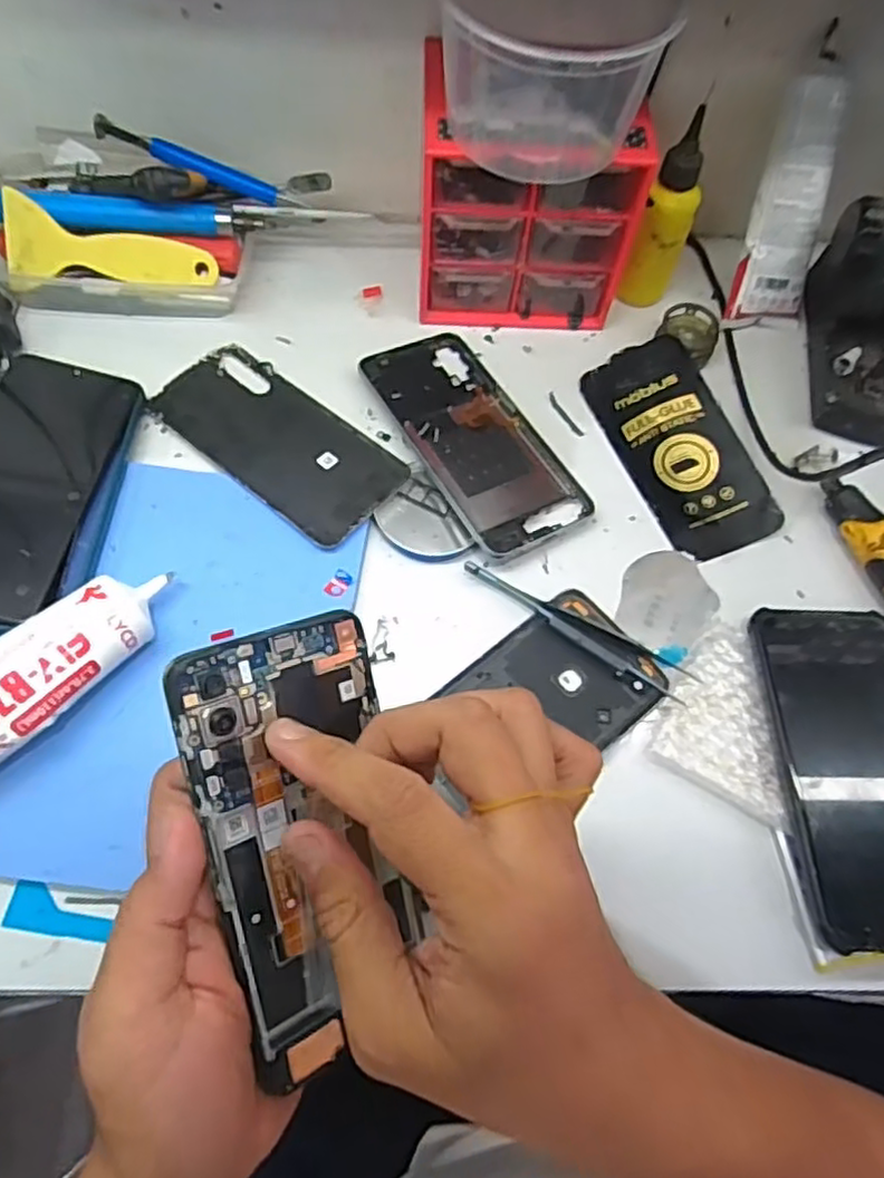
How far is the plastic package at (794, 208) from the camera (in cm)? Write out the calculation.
Endpoints: (823, 61), (754, 320)
Actual span ≈ 16.7 cm
Span in pixels = √((823 - 754)² + (320 - 61)²) = 268 px
Focal length ≈ 730 px
Distance from the camera = focal length × actual span / span in pixels = 730 × 16.7 / 268 = 45.5 cm
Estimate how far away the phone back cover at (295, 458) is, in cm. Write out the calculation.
Endpoints: (185, 370), (372, 516)
Actual span ≈ 13.9 cm
Span in pixels = √((372 - 185)² + (516 - 370)²) = 237 px
Distance from the camera = focal length × actual span / span in pixels = 730 × 13.9 / 237 = 42.8 cm
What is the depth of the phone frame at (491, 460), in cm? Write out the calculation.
Endpoints: (403, 345), (544, 543)
Actual span ≈ 14.6 cm
Span in pixels = √((544 - 403)² + (543 - 345)²) = 243 px
Distance from the camera = focal length × actual span / span in pixels = 730 × 14.6 / 243 = 43.9 cm
